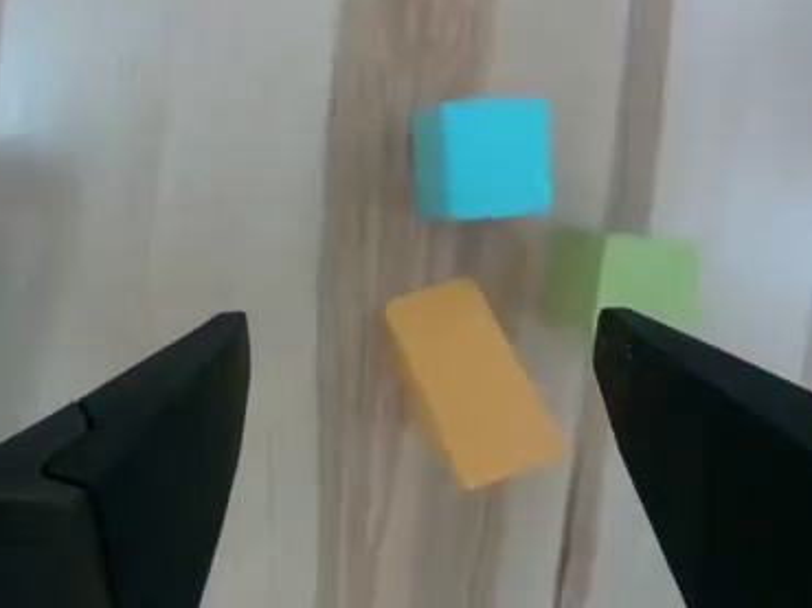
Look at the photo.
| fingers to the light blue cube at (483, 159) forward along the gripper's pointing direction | 79 mm |
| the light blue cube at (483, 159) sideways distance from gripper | right: 22 mm |
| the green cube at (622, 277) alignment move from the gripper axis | right: 61 mm and down: 24 mm |
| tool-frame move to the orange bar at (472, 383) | right: 20 mm, down: 50 mm and forward: 66 mm |
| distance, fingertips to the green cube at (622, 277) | 102 mm |
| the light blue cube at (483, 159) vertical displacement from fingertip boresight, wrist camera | up: 8 mm |
